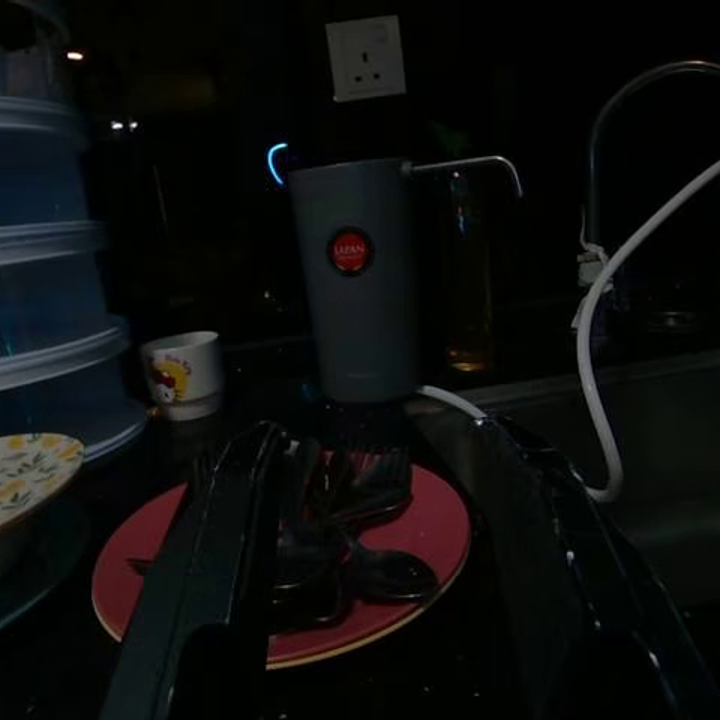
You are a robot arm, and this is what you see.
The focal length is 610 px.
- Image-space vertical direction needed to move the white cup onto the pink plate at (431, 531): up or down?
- down
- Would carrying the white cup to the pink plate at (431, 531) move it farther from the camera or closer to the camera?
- closer
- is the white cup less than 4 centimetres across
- no
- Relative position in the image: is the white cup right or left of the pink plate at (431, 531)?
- left
